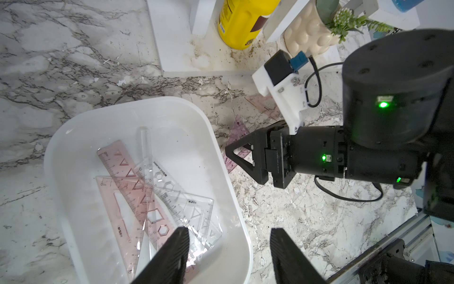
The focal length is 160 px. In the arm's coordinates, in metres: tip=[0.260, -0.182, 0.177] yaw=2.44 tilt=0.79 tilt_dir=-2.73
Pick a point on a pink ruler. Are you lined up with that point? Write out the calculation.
Pink ruler: at (238, 131)
Going straight down, the gripper lands at: (185, 203)
Gap right in the picture ≈ 0.092 m
Gap up in the picture ≈ 0.118 m
Picture right, in the arm's axes = (cos(yaw), sin(yaw)) = (cos(2.44), sin(2.44)) = (-0.764, 0.645)
Picture up, in the arm's axes = (-sin(yaw), cos(yaw)) = (-0.645, -0.764)
Move = gap right · picture right + gap up · picture up = 0.092 · (-0.764, 0.645) + 0.118 · (-0.645, -0.764) = (-0.146, -0.031) m
New position = tip + move = (0.260, -0.182) + (-0.146, -0.031) = (0.114, -0.213) m
Distance to move = √((-0.146)² + (-0.031)²) = 0.149 m
Lined up (within 0.02 m)? 0.149 ≥ 0.02, so no
